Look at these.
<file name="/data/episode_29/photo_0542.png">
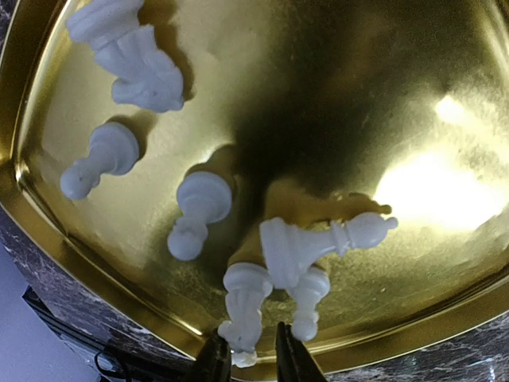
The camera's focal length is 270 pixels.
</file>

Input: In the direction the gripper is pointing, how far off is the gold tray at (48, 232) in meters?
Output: About 0.023 m.
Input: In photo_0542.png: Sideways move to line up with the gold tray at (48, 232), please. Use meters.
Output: 0.095 m to the left.
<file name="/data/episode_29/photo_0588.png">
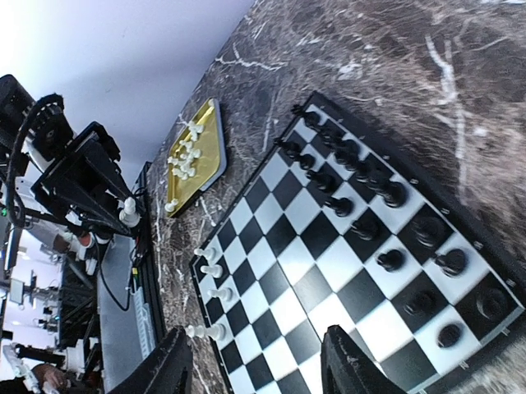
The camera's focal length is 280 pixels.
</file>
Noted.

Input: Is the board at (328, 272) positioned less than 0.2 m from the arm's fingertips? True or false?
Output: True.
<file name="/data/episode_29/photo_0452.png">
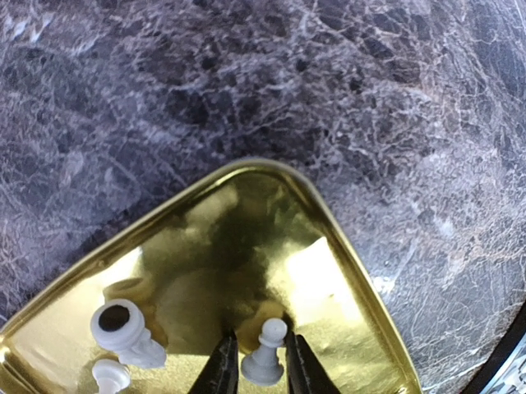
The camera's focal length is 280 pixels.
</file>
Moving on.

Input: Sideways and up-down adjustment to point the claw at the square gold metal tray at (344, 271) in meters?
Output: 0.026 m to the right, 0.030 m up.
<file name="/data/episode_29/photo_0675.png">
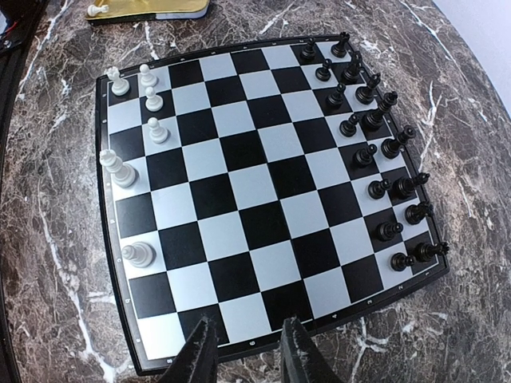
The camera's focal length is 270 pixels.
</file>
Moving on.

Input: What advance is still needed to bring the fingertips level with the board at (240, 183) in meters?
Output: About 0.132 m.
